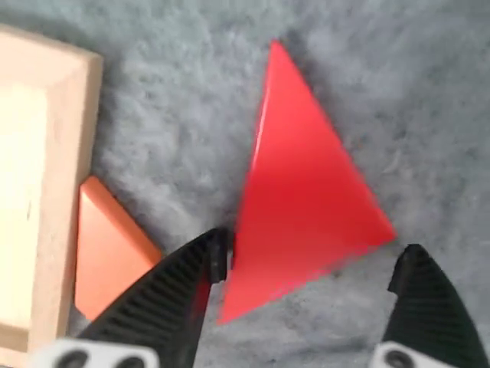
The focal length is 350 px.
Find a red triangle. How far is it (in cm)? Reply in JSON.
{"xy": [306, 192], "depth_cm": 10.5}
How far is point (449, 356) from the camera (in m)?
0.074
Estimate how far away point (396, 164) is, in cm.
11.0
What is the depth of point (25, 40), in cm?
8.7
